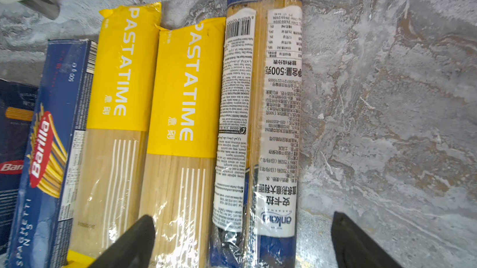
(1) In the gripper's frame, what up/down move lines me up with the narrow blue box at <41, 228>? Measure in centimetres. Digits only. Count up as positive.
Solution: -11.5
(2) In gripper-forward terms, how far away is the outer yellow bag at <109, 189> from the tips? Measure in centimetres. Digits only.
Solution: 9.8
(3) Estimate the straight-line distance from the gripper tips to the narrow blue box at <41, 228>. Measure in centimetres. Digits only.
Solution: 25.9
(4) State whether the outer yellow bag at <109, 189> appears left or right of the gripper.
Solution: left
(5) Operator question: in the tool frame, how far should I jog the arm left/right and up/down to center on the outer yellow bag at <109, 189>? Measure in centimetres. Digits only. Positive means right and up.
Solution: (-14.2, -8.0)
